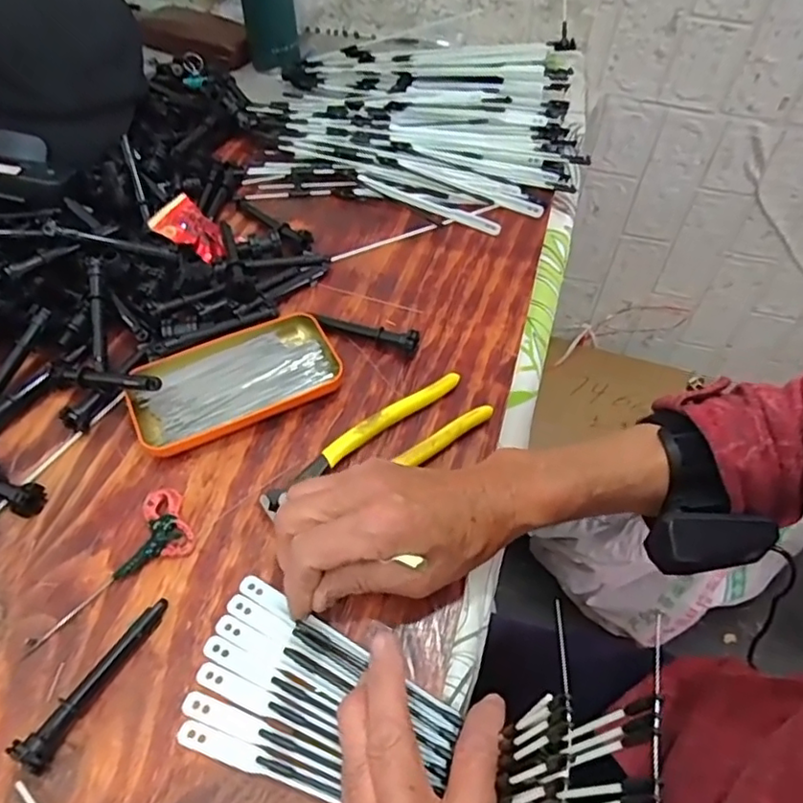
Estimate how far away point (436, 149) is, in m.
0.604
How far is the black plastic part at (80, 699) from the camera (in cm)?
32.0
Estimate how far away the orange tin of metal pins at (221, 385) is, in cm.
43.5
